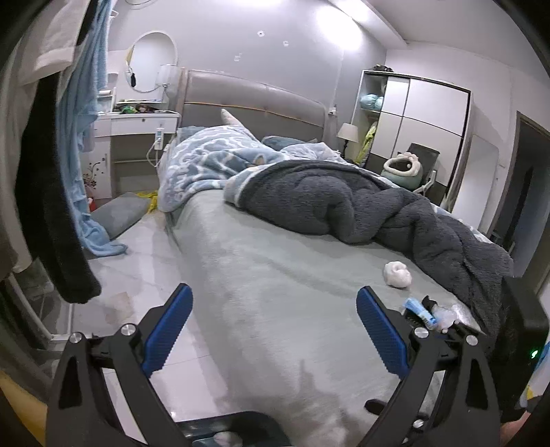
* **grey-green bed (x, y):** (275, 275)
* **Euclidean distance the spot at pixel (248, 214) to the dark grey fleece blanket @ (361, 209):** 0.30 m
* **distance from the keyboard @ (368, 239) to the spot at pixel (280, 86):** No keyboard visible
